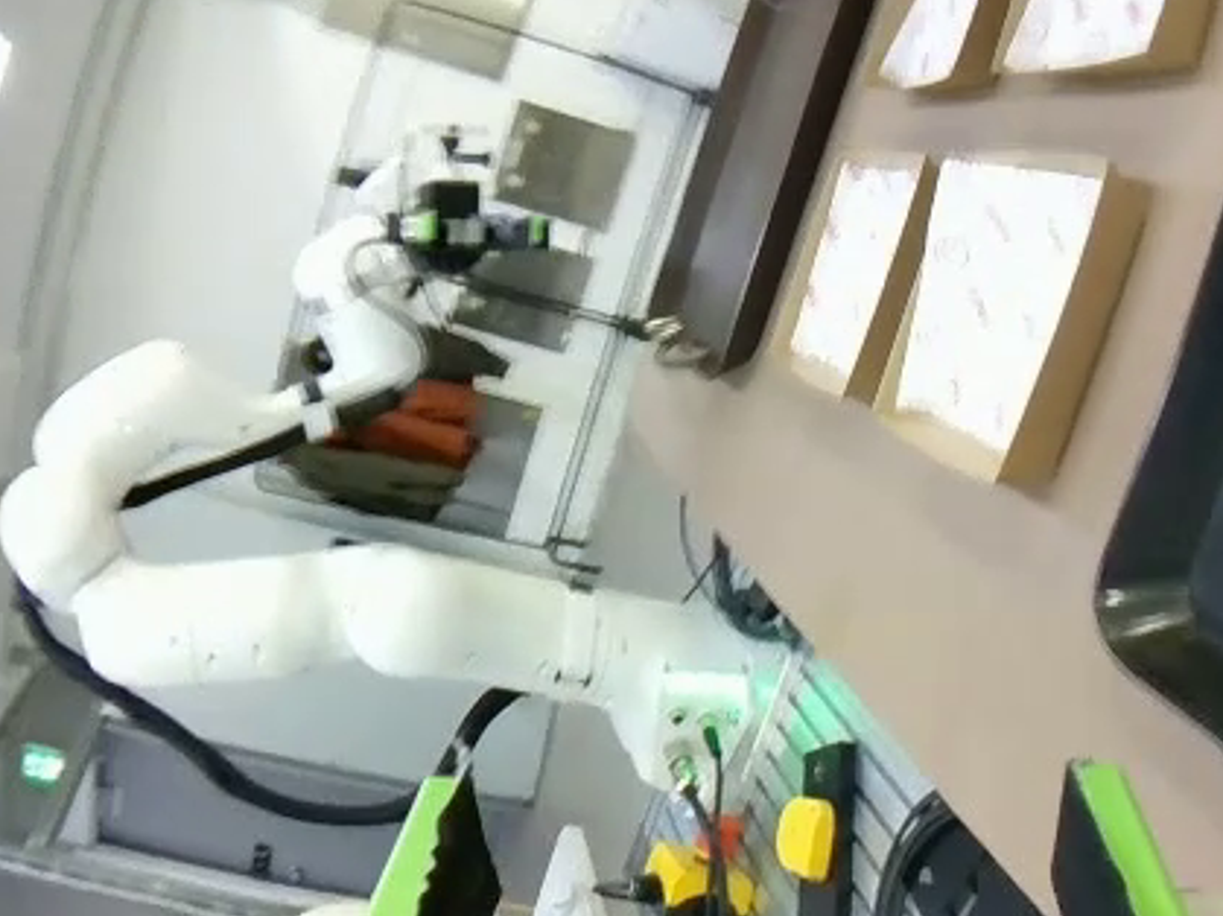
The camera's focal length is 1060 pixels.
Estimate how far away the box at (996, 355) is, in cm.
49.4
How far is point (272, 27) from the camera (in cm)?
356.6
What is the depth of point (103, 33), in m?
3.09
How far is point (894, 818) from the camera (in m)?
0.75
